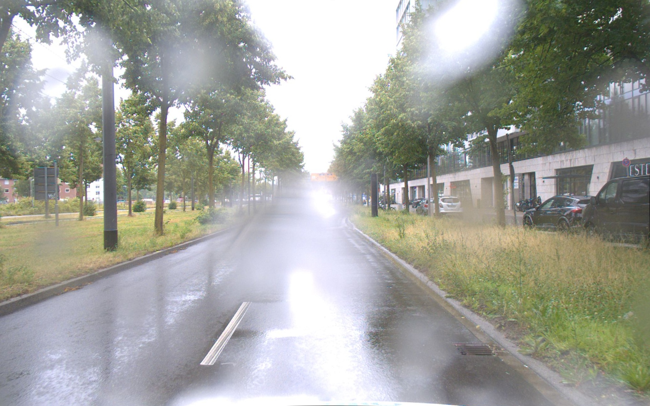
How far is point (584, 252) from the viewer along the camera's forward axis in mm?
11455

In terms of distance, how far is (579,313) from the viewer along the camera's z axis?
6079 millimetres

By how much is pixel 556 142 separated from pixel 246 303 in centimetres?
805

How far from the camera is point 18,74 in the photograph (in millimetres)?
28320

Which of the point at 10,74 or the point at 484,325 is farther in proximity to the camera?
the point at 10,74

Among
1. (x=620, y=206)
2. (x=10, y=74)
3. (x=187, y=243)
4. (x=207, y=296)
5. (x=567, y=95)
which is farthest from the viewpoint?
(x=10, y=74)

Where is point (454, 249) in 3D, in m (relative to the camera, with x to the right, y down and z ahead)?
(2.24, 0.85, 9.86)

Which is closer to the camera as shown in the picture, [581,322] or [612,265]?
[581,322]

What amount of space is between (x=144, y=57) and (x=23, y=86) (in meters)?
22.2

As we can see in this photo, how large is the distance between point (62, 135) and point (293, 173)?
4398 centimetres

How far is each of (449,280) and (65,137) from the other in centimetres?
3404

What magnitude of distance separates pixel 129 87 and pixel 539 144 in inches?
514

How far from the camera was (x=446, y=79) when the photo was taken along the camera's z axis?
18.7 m

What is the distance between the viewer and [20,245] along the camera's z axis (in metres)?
17.0

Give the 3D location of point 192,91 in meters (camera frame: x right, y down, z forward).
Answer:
(-6.69, -5.00, 26.59)

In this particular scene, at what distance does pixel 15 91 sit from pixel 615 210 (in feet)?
102

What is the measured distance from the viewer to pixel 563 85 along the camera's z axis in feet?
35.3

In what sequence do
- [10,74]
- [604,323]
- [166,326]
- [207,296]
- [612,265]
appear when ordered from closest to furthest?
[604,323] < [166,326] < [207,296] < [612,265] < [10,74]

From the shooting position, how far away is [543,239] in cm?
1350

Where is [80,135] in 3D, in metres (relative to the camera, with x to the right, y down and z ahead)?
(-17.01, -4.14, 37.25)

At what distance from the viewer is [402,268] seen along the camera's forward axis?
45.7 ft

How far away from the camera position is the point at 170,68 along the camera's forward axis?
19041 mm

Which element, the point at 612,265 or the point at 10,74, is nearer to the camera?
the point at 612,265
